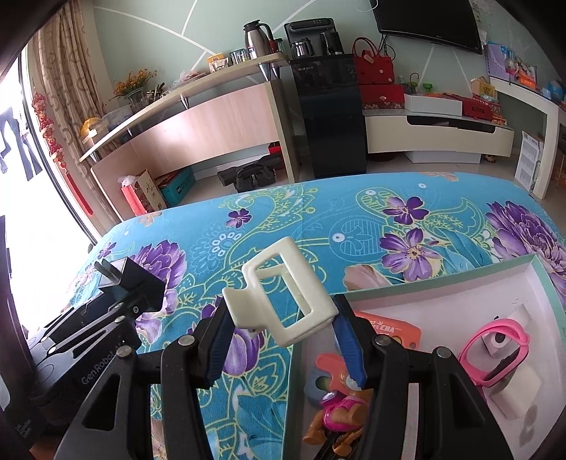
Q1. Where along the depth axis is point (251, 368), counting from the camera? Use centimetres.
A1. about 17.4cm

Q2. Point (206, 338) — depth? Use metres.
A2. about 0.080m

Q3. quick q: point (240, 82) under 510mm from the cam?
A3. no

